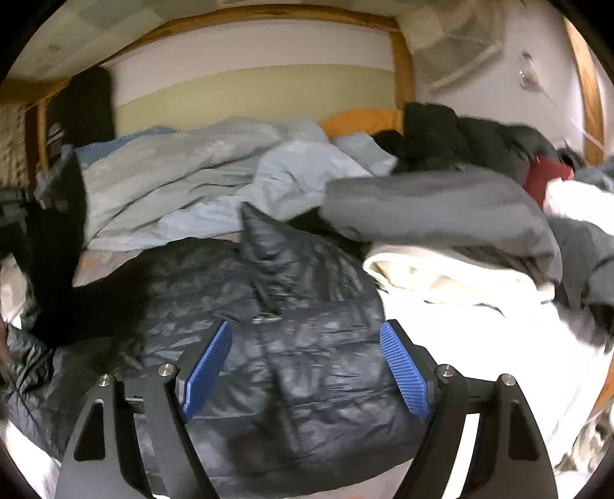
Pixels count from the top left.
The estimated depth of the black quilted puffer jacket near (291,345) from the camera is 0.185 m.
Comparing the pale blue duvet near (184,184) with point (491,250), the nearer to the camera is point (491,250).
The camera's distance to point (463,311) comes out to 0.252 m.
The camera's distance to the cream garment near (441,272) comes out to 0.260 m.
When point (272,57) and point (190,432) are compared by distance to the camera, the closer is point (190,432).
